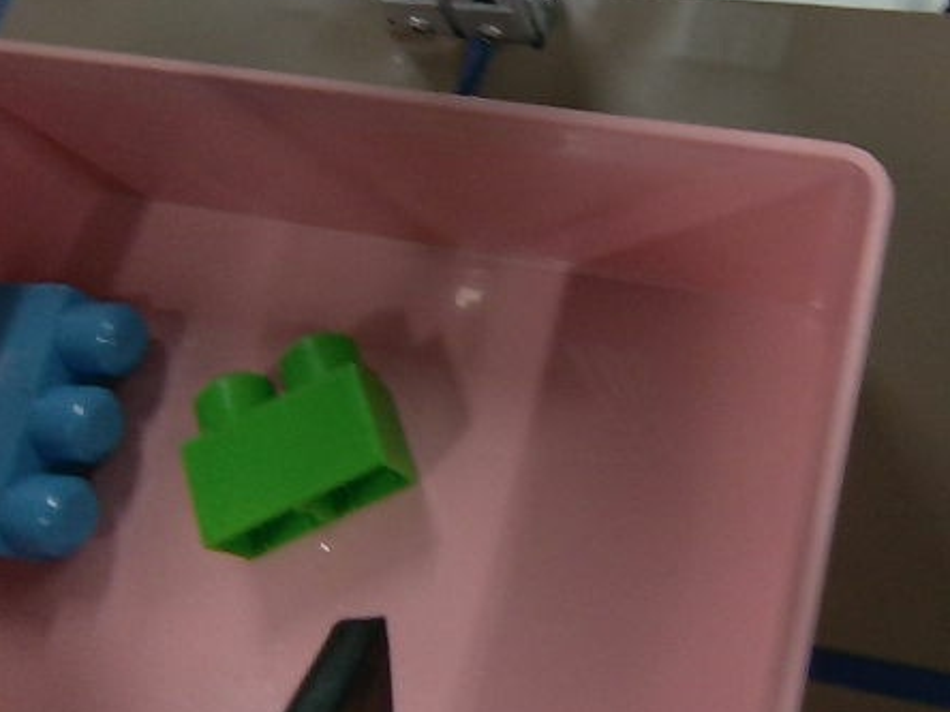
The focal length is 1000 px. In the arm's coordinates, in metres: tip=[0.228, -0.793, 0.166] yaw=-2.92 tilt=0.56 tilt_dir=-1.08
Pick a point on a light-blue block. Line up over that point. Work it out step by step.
Light-blue block: at (26, 418)
Spot straight below the gripper: (745, 677)
Gap right in the picture ≈ -0.240 m
Gap up in the picture ≈ 0.087 m
Picture right, in the arm's axes = (cos(yaw), sin(yaw)) = (cos(-2.92), sin(-2.92)) = (-0.976, -0.220)
Picture up, in the arm's axes = (-sin(yaw), cos(yaw)) = (0.220, -0.976)
Move = gap right · picture right + gap up · picture up = -0.240 · (-0.976, -0.220) + 0.087 · (0.220, -0.976) = (0.253, -0.032) m
Target = tip + move = (0.228, -0.793) + (0.253, -0.032) = (0.481, -0.825) m
Distance to move = √(0.253² + (-0.032)²) = 0.255 m
Lined up already (within 0.02 m)? 0.255 ≥ 0.02, so no
